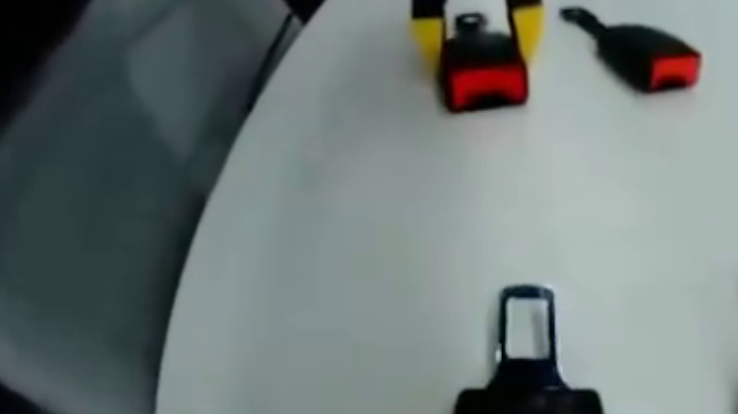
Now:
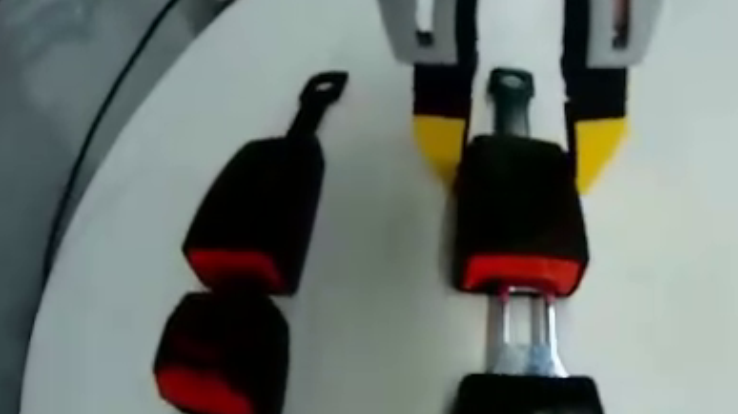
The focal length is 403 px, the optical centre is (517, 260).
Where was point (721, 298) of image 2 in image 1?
out of view
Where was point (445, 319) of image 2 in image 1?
[625, 110]
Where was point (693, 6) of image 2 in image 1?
out of view
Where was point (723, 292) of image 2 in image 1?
out of view
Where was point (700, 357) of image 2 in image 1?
out of view
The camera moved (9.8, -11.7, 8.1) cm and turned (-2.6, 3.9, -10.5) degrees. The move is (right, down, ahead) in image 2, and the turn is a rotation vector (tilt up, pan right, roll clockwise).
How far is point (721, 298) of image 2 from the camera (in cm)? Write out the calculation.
In image 1: out of view, so can't triangulate
Depth by eye: about 18.2 cm
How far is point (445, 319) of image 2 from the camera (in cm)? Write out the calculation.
In image 1: (625, 110)
Lens distortion: too large to triangulate
Depth by eye: about 15.6 cm
